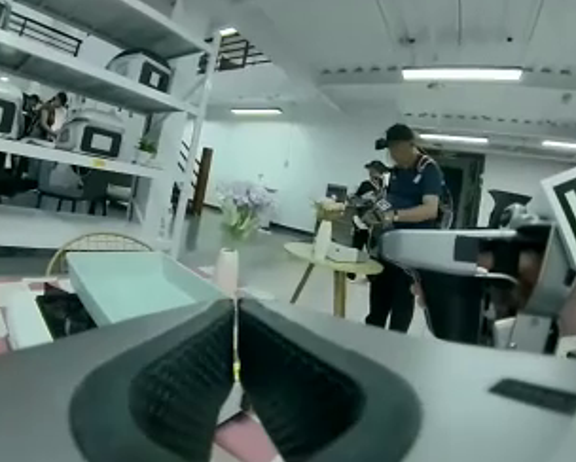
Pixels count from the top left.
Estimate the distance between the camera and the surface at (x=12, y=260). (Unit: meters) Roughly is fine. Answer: Approximately 1.3m
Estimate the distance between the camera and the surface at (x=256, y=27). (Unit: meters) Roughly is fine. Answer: Approximately 2.4m
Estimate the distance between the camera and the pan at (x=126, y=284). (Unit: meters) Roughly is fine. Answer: Approximately 0.4m
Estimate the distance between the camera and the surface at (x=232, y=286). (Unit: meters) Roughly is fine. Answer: Approximately 0.6m
